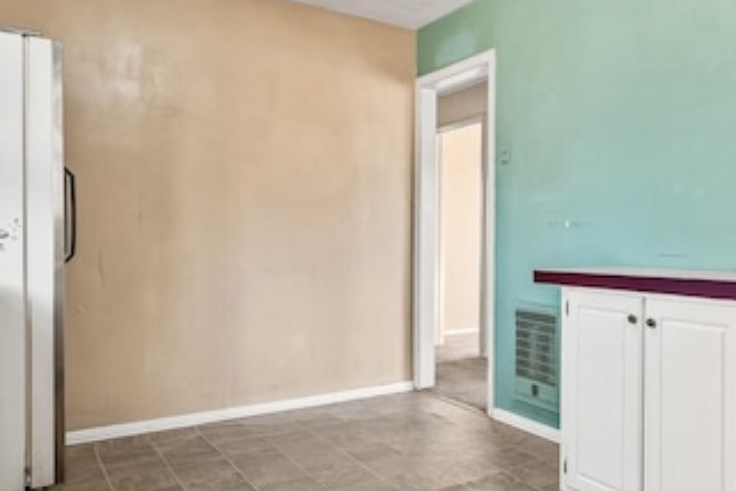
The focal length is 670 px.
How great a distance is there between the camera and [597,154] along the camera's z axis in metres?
3.31

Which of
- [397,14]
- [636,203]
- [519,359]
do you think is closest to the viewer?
[636,203]

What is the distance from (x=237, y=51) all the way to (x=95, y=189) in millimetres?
1159

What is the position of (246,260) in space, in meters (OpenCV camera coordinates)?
(-0.71, 0.09, 4.42)

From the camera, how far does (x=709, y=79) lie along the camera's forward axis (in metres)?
2.65

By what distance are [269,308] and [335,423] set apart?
0.86 meters

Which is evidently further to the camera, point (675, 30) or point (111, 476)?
point (111, 476)

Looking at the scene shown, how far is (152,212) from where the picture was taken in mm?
4191

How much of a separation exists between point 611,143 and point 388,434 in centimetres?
203

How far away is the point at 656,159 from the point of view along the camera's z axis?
9.59 feet

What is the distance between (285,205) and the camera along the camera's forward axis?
14.8 ft

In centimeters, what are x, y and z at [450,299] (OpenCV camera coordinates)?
(95, 60, 732)

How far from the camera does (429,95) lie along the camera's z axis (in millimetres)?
4853

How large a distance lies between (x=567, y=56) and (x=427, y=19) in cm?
149

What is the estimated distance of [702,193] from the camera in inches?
105

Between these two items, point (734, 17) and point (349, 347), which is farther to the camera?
point (349, 347)

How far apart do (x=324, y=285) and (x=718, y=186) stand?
108 inches

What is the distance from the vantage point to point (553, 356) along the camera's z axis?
3.61 meters

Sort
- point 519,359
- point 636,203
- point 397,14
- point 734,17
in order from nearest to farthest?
point 734,17
point 636,203
point 519,359
point 397,14

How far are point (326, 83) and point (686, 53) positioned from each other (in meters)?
2.51

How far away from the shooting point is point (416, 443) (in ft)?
12.0

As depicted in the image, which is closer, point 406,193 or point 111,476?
point 111,476

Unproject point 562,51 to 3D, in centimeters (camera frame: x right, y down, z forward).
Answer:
(108, -107, 353)
